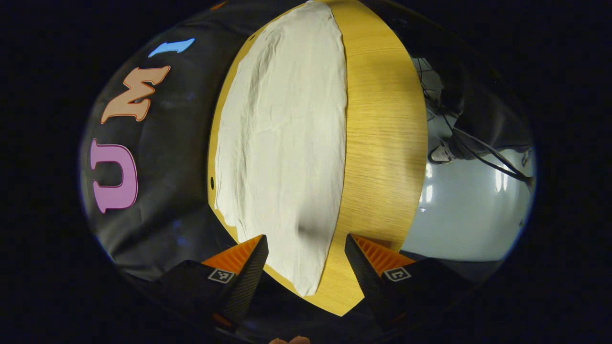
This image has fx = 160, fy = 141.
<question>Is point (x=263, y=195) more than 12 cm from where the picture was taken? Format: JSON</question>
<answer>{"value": true}</answer>
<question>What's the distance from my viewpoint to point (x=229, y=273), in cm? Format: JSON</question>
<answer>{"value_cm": 6.6}</answer>
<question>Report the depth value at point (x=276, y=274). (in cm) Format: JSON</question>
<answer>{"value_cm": 24.1}</answer>
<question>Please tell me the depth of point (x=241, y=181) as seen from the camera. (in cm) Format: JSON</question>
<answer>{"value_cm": 29.0}</answer>
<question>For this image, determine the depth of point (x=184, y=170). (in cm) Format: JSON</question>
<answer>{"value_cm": 49.5}</answer>
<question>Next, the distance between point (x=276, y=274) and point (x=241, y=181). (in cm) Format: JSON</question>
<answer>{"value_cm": 22.6}</answer>
